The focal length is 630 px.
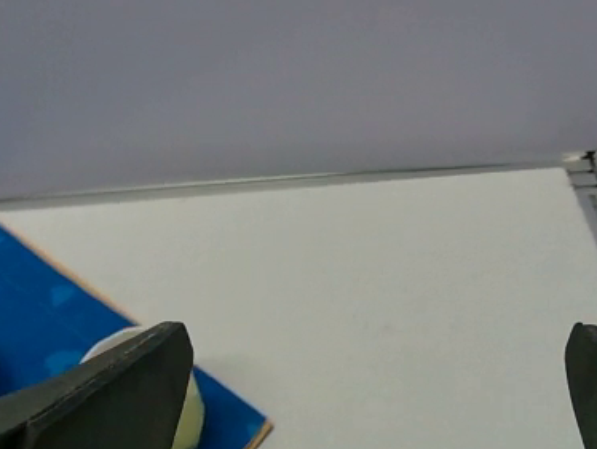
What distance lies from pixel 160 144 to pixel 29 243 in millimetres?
197

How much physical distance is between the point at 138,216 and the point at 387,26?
38.2cm

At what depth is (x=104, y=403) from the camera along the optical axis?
0.109m

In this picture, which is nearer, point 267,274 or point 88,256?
point 267,274

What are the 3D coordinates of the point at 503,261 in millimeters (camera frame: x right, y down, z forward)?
(226, 40, 673)

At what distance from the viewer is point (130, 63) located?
736 mm

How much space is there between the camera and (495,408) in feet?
1.792

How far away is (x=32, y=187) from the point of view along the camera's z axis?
87.1 centimetres

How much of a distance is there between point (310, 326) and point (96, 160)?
376mm

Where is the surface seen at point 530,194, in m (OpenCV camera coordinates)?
(0.284, -0.037, 0.745)

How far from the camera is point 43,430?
0.090m

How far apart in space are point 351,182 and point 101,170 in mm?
323

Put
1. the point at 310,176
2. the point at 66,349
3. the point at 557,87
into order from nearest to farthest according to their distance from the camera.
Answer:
the point at 66,349, the point at 557,87, the point at 310,176

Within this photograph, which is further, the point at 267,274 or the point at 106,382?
the point at 267,274

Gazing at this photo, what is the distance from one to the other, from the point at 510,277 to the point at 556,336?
8.6 centimetres

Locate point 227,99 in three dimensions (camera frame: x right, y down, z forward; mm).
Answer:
(-82, -147, 767)

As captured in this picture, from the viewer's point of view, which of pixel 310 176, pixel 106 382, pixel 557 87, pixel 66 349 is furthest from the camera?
pixel 310 176

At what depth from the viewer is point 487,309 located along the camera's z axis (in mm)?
628

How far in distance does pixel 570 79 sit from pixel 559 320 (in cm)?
30.3

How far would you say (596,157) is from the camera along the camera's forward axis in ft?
2.611

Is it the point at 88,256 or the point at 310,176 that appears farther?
the point at 310,176

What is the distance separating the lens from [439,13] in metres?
0.679

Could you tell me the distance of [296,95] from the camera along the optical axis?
75.7 centimetres
